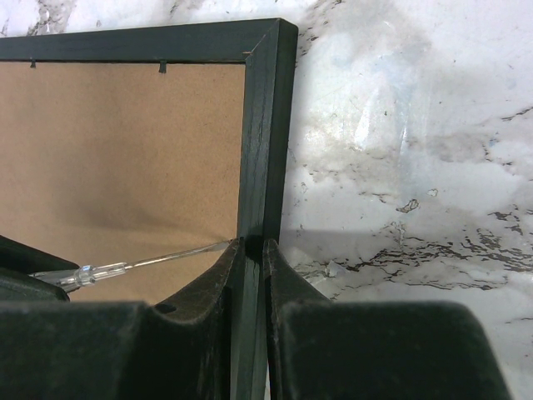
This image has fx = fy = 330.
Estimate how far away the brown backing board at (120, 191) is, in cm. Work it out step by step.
Real size: about 12.7 cm
Edges: (120, 260), (122, 64)
Size in the image = sqrt((122 - 120)^2 + (260 - 64)^2) = 196 px
Depth = focal length * real size / size in the image = 330 * 12.7 / 196 = 21.4 cm
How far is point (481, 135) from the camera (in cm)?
10.5
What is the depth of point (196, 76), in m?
0.15
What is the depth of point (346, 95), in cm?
12.7
